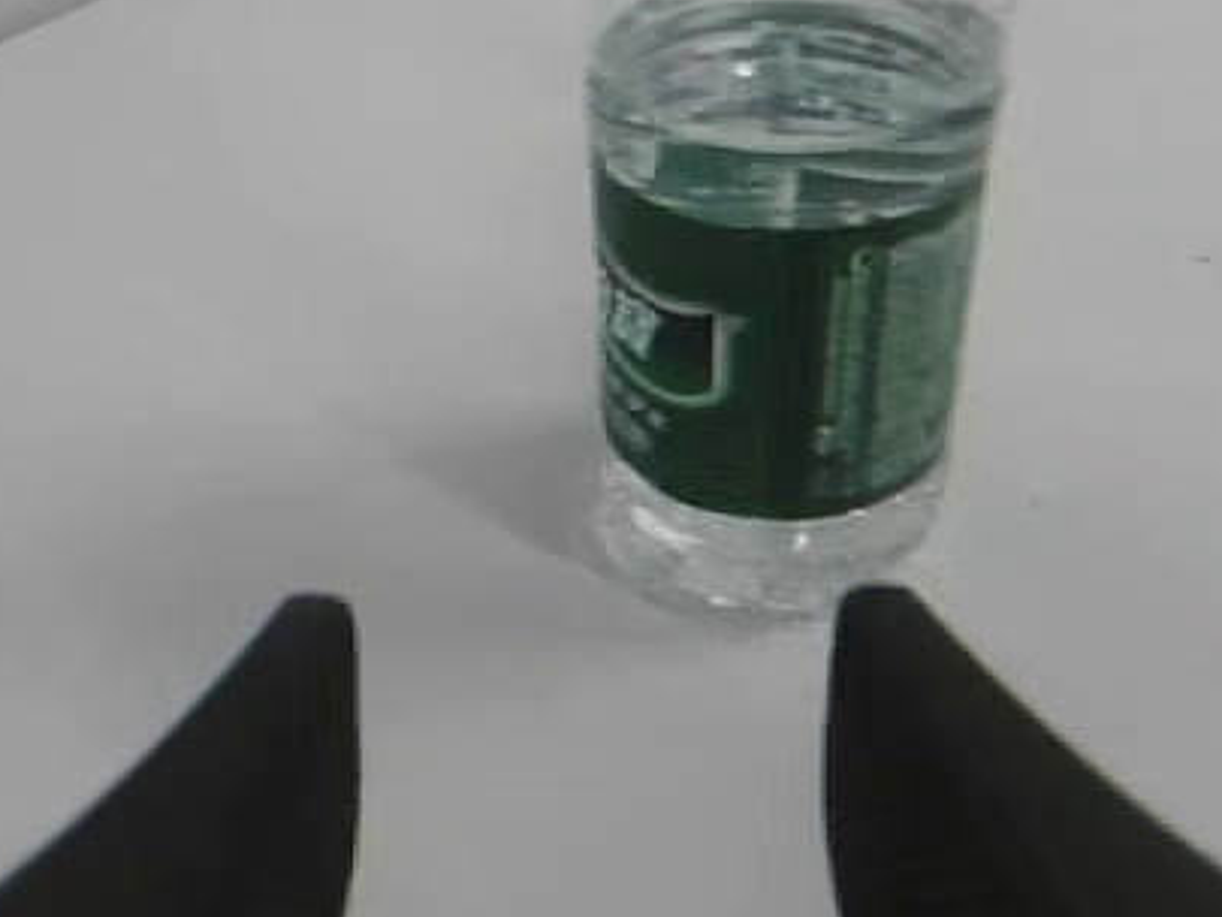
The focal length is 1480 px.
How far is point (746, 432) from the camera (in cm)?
22.0
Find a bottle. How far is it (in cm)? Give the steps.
Pixel: (798, 194)
Endpoints: (586, 105), (1000, 105)
Span in pixels = 1000 − 586 = 414 px
Real span ≈ 5.7 cm
Depth = focal length × real span / span in pixels = 1480 × 5.7 / 414 = 20.4 cm
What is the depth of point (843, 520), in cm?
23.0
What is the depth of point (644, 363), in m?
0.22
